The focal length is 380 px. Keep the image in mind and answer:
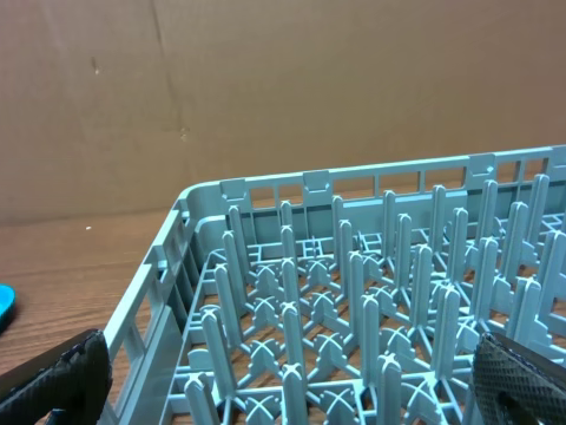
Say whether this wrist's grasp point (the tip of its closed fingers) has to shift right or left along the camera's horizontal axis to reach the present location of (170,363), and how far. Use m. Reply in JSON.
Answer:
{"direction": "left", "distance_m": 0.091}

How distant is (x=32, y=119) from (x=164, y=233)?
0.392 metres

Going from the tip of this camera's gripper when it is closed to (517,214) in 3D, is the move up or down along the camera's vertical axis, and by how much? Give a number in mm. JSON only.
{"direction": "up", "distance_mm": 33}

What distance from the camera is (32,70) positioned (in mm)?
544

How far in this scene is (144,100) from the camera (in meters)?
0.566

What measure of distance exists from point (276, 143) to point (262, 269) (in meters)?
0.254

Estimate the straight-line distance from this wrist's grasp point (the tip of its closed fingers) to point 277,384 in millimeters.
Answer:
235

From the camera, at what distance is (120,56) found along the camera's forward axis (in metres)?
0.537

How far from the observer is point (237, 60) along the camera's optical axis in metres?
0.543

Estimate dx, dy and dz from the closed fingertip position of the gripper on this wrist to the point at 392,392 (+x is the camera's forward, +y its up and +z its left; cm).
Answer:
(12.9, -7.2, -6.3)

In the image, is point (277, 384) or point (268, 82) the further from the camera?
point (268, 82)

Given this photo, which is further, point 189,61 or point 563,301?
point 189,61

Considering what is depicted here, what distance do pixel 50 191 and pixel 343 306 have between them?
523 mm

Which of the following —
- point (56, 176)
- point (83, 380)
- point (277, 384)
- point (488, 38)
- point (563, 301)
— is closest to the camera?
point (83, 380)

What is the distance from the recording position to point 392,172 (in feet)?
1.396

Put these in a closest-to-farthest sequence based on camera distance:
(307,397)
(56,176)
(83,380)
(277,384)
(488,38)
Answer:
(83,380) < (307,397) < (277,384) < (488,38) < (56,176)

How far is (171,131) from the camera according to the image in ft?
1.924

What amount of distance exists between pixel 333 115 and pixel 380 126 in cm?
7.6

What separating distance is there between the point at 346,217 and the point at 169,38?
34.7 cm

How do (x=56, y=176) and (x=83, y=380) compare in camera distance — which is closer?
(x=83, y=380)

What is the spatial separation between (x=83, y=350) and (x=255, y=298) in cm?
32.4

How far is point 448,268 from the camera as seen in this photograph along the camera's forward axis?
37.4 centimetres

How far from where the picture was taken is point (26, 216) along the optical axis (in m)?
0.650

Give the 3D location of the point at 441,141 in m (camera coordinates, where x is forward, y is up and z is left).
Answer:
(0.600, 0.113, -0.251)

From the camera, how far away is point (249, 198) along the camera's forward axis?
0.440 metres

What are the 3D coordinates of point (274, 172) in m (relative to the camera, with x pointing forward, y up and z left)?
(0.621, 0.064, 0.014)

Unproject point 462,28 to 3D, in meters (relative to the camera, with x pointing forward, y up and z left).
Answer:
(0.528, 0.258, -0.253)
